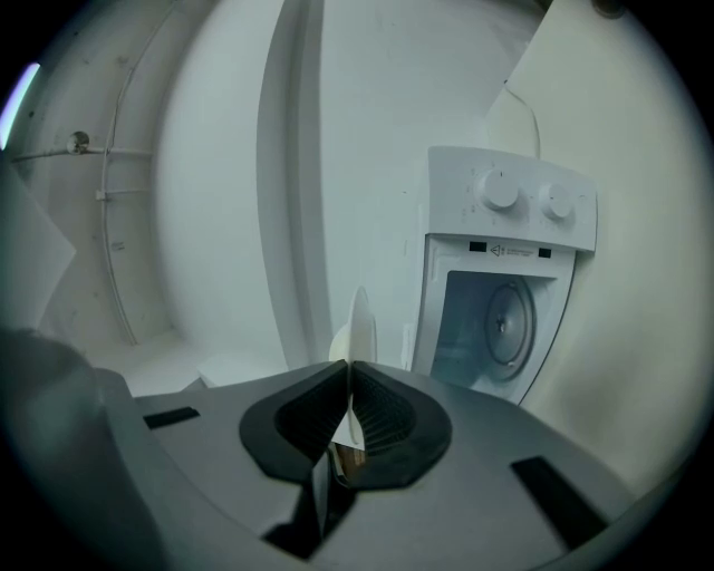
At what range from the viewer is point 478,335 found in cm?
41.1

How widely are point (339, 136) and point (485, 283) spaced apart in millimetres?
655

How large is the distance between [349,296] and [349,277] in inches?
2.93

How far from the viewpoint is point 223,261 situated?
1.928ft

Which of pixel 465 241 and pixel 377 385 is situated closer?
pixel 377 385

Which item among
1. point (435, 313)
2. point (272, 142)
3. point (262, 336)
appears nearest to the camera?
point (435, 313)

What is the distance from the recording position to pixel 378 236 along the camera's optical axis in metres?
0.54

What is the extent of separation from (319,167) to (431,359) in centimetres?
65.1

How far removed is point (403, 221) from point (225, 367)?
110.9 cm

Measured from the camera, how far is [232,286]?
0.61 meters

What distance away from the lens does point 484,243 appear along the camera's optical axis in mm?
173

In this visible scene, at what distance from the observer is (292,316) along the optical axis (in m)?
0.68

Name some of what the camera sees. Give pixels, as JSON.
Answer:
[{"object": "glass turntable", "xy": [508, 325]}]

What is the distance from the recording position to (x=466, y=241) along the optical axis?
0.586 feet

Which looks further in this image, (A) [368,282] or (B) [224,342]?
(B) [224,342]

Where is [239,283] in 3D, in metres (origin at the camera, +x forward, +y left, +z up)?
(0.587, 0.457, -0.008)

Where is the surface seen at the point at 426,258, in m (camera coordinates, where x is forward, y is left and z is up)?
(0.199, -0.090, 0.030)

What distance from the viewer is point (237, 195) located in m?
0.48
